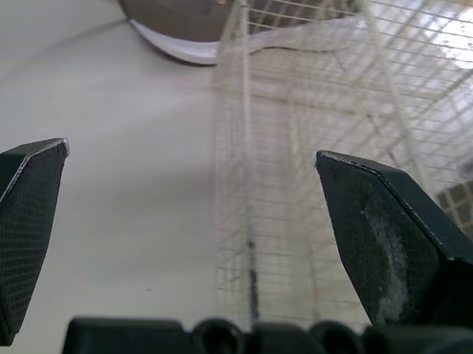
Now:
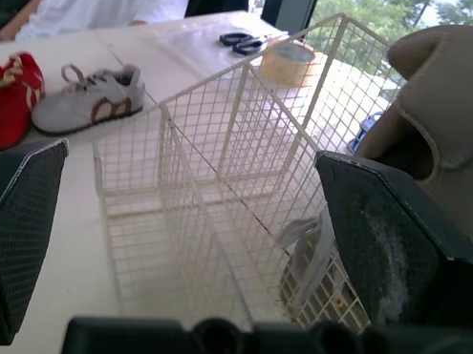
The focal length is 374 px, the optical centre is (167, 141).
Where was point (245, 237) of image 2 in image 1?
[377, 160]
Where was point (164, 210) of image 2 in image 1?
[288, 101]
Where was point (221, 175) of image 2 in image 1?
[363, 81]
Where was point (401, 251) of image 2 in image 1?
on the gripper
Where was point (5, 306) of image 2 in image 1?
on the gripper
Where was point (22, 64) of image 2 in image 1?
out of view
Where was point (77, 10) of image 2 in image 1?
out of view
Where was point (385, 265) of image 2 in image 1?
on the gripper
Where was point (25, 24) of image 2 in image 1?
out of view
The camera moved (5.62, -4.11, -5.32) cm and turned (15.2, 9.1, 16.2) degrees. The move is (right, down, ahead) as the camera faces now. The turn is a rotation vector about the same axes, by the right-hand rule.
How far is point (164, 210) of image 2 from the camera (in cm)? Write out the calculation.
Match in image 1: (288, 101)
Lens distortion: small
Without the rotation = (288, 101) rotated by (-15.2, -9.1, -16.2) degrees = (224, 176)
Parallax in x = 224 − 164 = 60 px
Pixels from centre = 224 − 167 = 57 px
Depth = (focal length × move right − pixels from centre × move ahead) / parallax = (374 × 5.62 − 57 × (-5.32)) / 60 = (2101.88 − (-303.24)) / 60 = 2405.12 / 60 = 40.1 cm
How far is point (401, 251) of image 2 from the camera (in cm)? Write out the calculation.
Match in image 1: it moves with the camera, so can't triangulate
Estimated depth ≈ 6.7 cm
